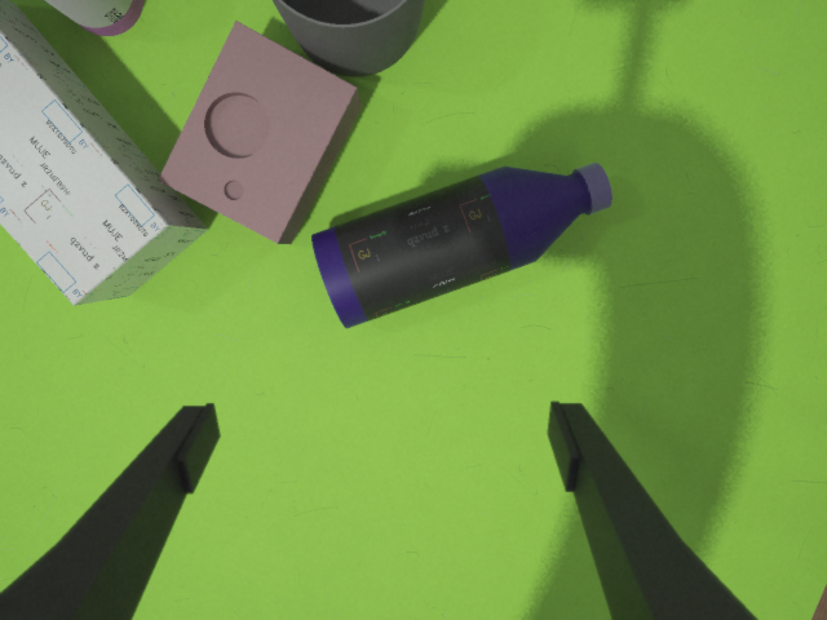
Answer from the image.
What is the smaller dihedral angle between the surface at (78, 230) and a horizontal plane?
0°
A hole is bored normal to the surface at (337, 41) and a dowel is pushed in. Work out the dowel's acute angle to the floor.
1°
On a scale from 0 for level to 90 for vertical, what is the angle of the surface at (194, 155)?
0°
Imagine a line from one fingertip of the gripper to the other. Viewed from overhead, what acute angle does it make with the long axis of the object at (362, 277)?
19°
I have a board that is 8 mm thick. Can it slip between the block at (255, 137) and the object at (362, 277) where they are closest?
yes
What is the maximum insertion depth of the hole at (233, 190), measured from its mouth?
3 mm
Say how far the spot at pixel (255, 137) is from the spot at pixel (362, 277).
108 mm
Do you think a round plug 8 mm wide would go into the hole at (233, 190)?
yes
